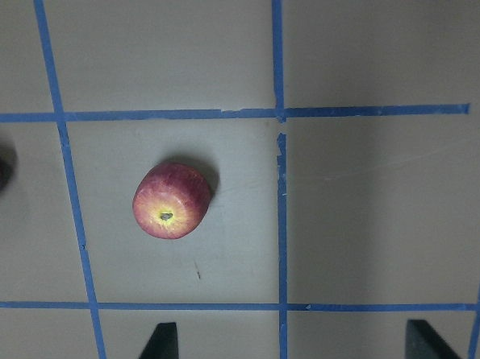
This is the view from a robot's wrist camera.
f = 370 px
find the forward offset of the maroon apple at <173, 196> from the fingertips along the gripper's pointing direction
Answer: 0.203m
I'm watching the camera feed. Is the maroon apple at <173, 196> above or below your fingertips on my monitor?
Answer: above
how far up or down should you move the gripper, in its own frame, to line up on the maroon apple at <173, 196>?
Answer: up by 0.033m
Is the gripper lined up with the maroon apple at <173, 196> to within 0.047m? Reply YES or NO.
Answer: NO
